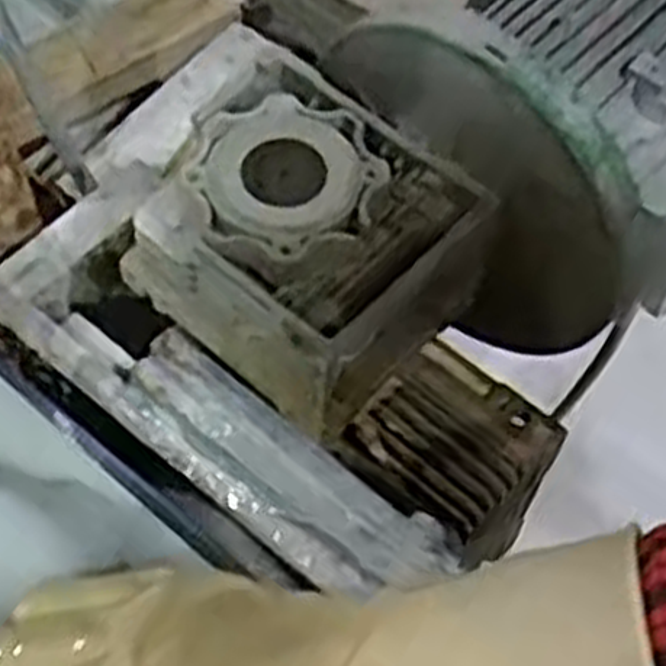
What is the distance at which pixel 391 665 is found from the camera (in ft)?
1.379

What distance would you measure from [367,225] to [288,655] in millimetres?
201

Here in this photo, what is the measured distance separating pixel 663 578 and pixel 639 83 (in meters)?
0.269

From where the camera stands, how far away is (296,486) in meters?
0.571

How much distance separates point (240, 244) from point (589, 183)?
0.515 feet

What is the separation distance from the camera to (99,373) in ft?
2.033

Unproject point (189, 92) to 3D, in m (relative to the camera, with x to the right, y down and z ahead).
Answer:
(-0.107, -0.178, 0.865)

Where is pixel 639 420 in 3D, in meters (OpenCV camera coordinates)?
(0.364, 0.104, 1.405)

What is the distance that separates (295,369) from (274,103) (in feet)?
0.438

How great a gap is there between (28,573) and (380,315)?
0.642 ft

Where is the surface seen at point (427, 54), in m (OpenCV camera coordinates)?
(0.042, -0.124, 0.526)

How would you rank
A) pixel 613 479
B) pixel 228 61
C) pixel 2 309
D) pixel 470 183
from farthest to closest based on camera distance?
pixel 613 479 > pixel 228 61 > pixel 2 309 > pixel 470 183

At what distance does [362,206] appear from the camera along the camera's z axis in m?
0.545

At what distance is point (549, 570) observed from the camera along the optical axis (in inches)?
16.58

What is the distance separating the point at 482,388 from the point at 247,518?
0.509ft

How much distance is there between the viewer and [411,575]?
21.55 inches

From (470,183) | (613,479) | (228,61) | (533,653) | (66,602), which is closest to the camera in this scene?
(533,653)

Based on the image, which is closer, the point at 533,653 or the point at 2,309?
the point at 533,653

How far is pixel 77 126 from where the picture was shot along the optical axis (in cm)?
92.7

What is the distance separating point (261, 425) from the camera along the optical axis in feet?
1.924

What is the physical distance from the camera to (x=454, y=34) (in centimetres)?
52.0

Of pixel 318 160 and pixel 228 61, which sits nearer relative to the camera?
pixel 318 160

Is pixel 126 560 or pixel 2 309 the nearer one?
pixel 126 560
